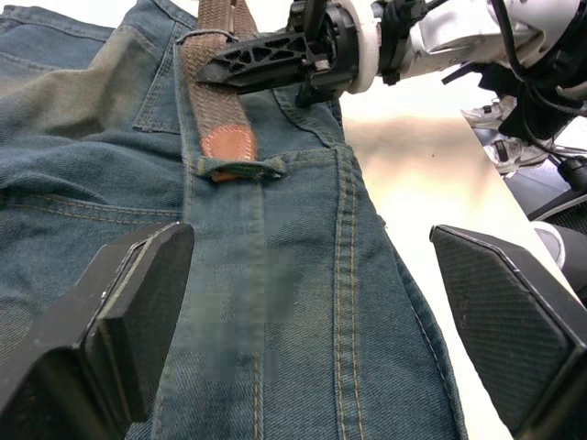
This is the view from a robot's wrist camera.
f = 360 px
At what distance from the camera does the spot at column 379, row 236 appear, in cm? ~19.0 cm.
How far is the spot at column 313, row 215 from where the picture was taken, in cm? ~18.7 cm.
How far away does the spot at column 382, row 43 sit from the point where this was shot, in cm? ~21.9 cm.
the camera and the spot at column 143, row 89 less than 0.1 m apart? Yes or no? No.
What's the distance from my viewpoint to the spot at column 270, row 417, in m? ~0.129 m.
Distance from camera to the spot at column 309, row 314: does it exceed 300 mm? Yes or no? No.
